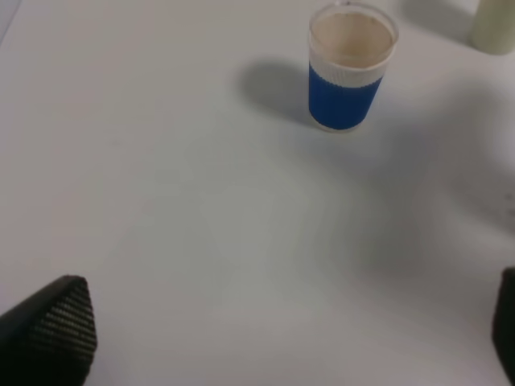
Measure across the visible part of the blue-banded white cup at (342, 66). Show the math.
Real size ≈ 5.6 cm
Opposite edges: (310, 66), (386, 66)
Apparent size = 386 - 310 = 76 px
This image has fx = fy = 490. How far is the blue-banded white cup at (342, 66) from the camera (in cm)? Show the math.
Distance = focal length · real size / apparent size = 490 · 5.6 / 76 = 36.1 cm
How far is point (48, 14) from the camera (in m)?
0.506
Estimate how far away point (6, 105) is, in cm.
43.3
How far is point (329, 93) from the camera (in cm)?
37.7
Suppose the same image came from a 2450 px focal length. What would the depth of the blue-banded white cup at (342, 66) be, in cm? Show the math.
Distance = focal length · real size / apparent size = 2450 · 5.6 / 76 = 180.5 cm
